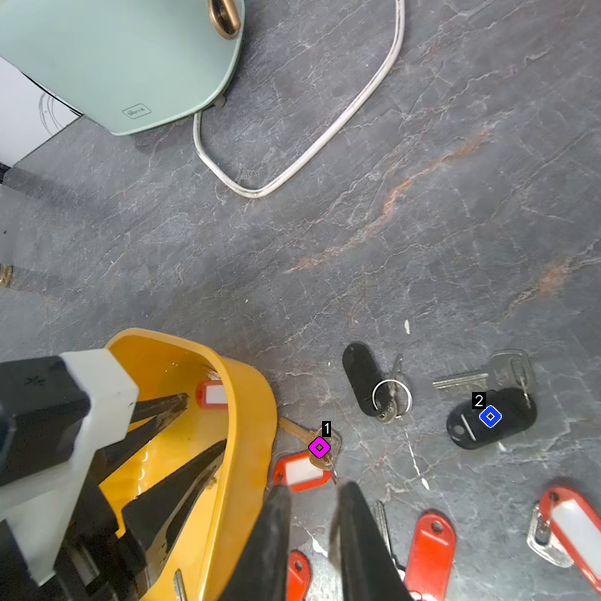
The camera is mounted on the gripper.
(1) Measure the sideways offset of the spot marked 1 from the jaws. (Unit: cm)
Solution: 0.3 cm right
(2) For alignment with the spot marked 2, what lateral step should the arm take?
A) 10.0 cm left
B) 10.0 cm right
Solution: B) 10.0 cm right
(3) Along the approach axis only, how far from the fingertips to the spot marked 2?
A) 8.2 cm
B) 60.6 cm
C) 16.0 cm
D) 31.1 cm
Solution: A) 8.2 cm
